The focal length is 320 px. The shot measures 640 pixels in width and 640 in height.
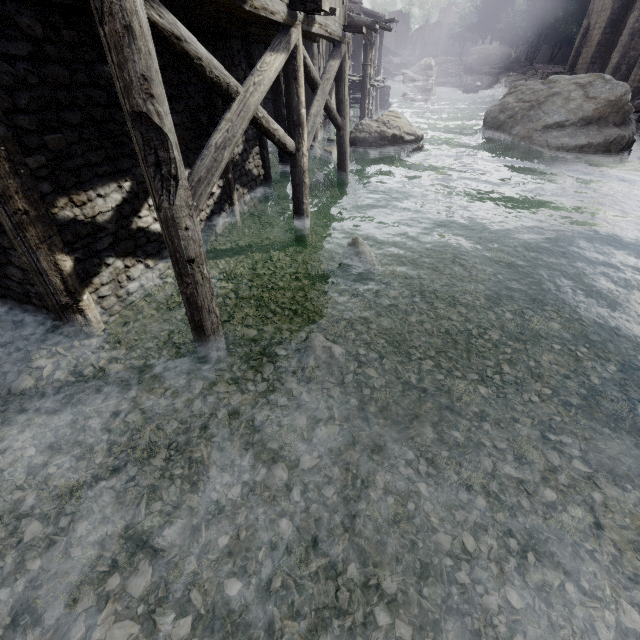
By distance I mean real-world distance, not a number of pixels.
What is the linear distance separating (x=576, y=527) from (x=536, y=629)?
1.23m

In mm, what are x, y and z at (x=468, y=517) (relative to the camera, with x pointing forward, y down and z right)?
(3555, 2194, 1650)

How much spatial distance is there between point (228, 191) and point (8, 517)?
25.3ft

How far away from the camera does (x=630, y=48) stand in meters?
24.3

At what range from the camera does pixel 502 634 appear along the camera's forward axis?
2.82 m

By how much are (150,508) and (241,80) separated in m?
9.89

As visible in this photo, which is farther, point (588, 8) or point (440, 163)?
point (588, 8)

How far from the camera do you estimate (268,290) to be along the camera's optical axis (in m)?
6.82

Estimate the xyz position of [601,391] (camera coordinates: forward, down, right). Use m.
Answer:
(4.98, 1.11, 4.38)

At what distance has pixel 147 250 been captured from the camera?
6309mm

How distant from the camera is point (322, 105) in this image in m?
8.32

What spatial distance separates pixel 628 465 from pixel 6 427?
7927mm

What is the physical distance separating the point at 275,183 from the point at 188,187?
349 inches

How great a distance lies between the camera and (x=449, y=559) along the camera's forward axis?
3230mm

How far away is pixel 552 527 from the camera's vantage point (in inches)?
138

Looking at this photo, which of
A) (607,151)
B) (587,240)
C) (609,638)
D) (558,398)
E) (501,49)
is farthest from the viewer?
(501,49)

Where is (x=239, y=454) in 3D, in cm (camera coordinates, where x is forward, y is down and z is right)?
(400, 168, -101)

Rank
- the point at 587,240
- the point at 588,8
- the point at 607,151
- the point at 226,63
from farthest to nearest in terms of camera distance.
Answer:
the point at 588,8
the point at 607,151
the point at 587,240
the point at 226,63

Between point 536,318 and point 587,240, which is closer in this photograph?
point 536,318

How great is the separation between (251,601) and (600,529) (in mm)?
3749

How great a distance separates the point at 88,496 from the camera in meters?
3.52

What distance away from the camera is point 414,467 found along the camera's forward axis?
12.9 feet

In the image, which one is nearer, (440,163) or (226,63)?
(226,63)
